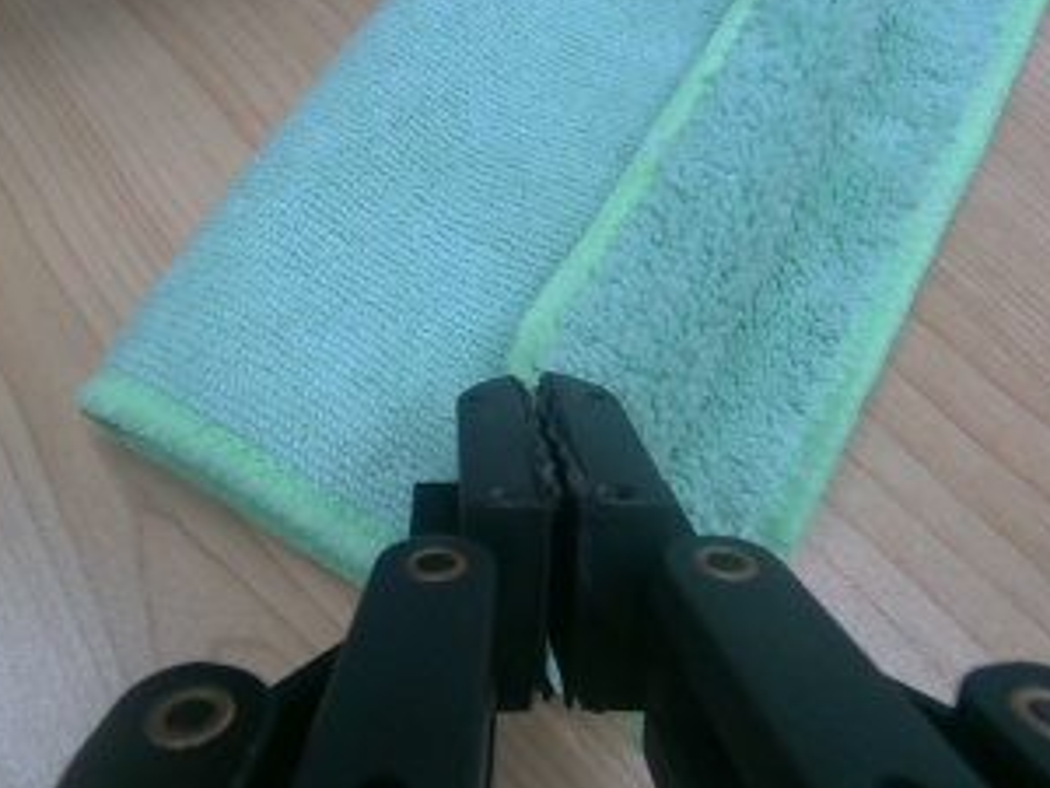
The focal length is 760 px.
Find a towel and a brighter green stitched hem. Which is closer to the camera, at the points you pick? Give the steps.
Towel: at (607, 176), depth ≈ 15.3 cm
Brighter green stitched hem: at (194, 446), depth ≈ 13.1 cm
Comparison: 13.1 < 15.3
Closer to the camera: brighter green stitched hem
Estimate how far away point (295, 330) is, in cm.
13.1
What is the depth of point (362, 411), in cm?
12.2
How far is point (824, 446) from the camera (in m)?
0.130
